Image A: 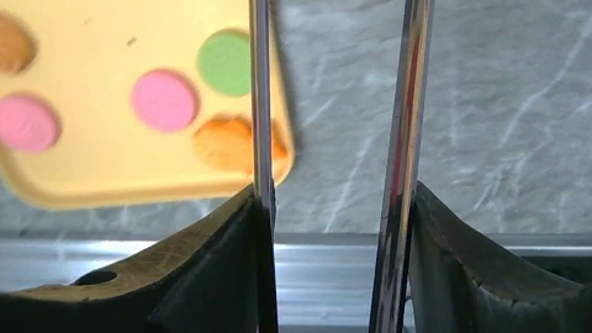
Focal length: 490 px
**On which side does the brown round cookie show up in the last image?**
left

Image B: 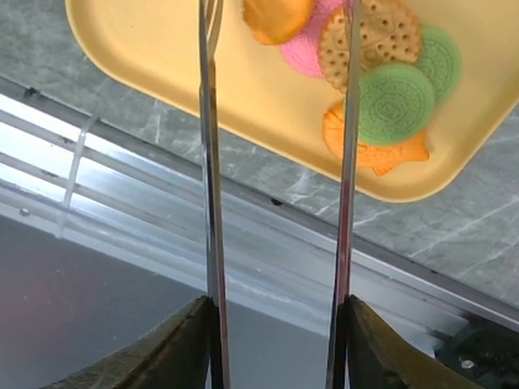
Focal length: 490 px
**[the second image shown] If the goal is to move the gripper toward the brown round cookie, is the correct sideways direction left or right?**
right

